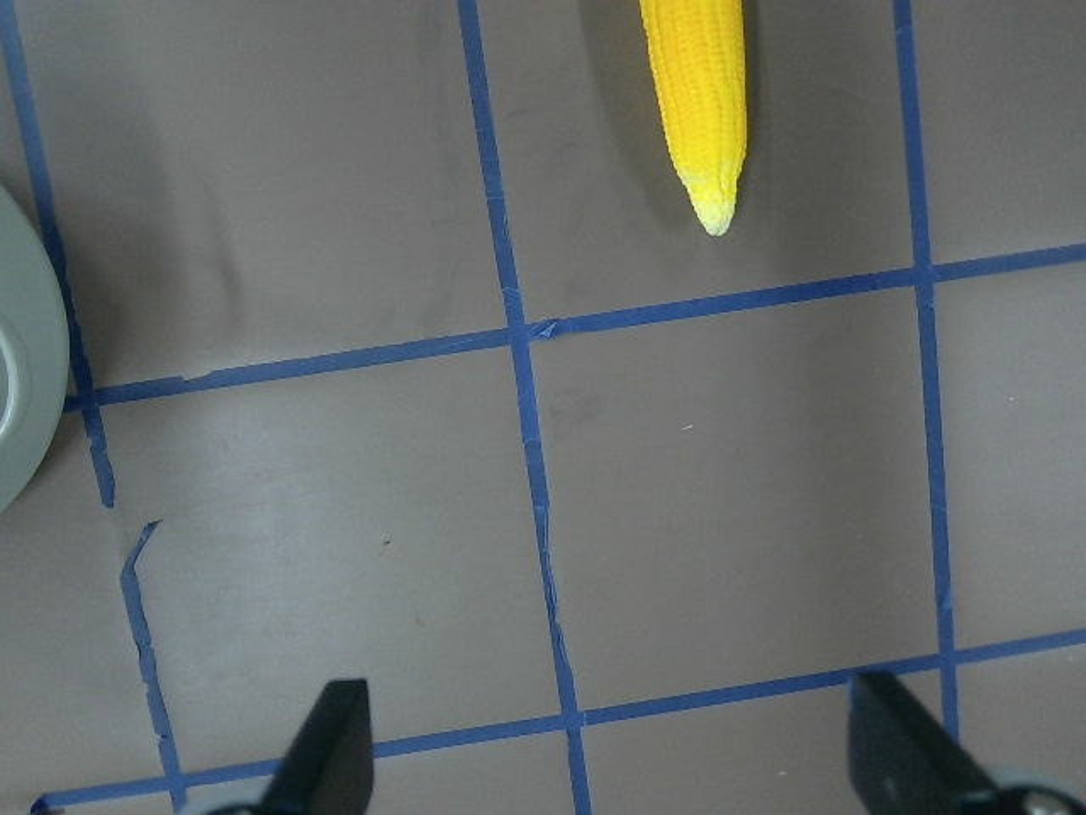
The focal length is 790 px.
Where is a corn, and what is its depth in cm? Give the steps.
Pixel: (696, 34)
Edges: (662, 118), (745, 114)
Size in the image = √((745 - 662)² + (118 - 114)²) = 83 px
Physical size ≈ 4.2 cm
Depth = focal length · physical size / size in the image = 790 · 4.2 / 83 = 40.0 cm
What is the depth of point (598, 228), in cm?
44.5
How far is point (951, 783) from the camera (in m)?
0.110
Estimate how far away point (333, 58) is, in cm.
42.3
